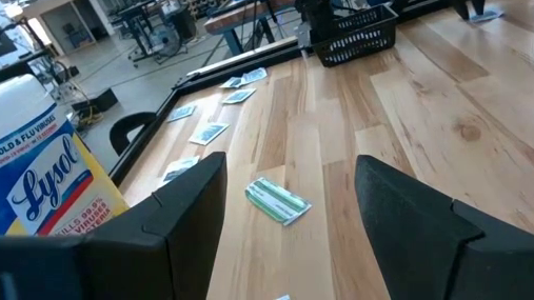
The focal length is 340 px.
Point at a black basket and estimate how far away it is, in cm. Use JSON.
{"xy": [354, 45], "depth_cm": 64.3}
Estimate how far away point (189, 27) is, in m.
4.799
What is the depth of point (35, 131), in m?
0.316
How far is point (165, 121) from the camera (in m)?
0.720
